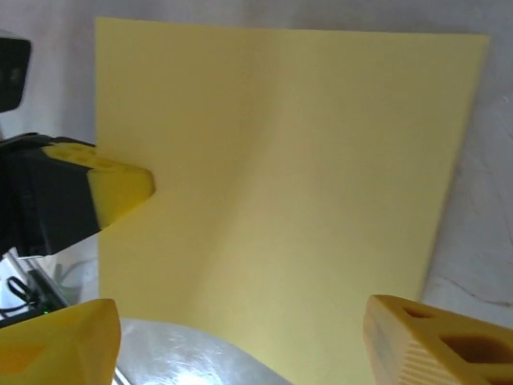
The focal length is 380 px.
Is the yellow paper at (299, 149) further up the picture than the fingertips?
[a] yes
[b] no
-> a
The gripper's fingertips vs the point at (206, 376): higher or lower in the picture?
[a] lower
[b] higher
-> b
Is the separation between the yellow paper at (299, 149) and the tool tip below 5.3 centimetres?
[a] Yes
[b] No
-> b
